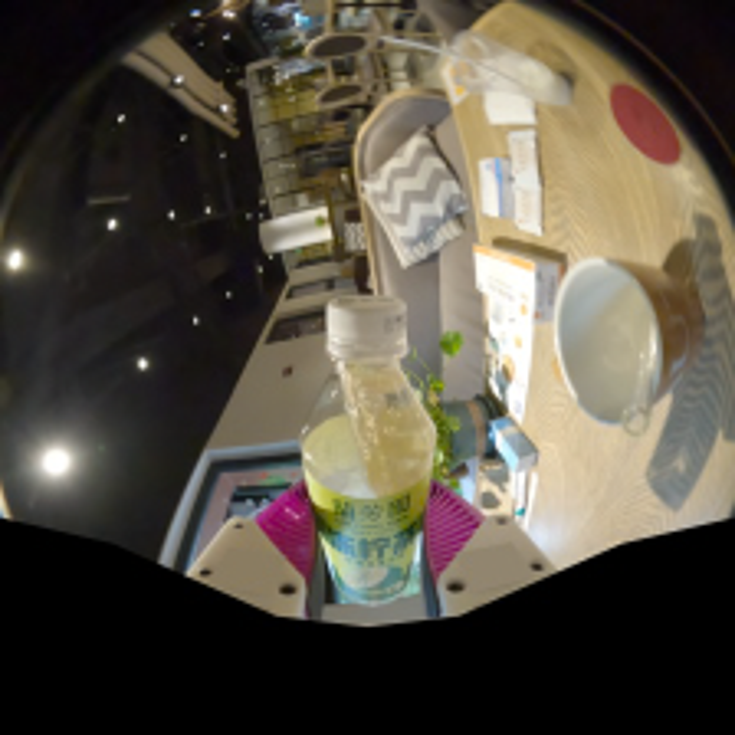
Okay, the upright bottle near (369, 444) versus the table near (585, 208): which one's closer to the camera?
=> The upright bottle
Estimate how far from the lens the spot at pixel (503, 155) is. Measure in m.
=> 0.29 metres
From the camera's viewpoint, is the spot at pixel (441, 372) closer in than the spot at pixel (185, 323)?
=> Yes
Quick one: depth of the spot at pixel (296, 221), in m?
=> 4.52 metres
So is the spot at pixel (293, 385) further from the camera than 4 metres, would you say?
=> No
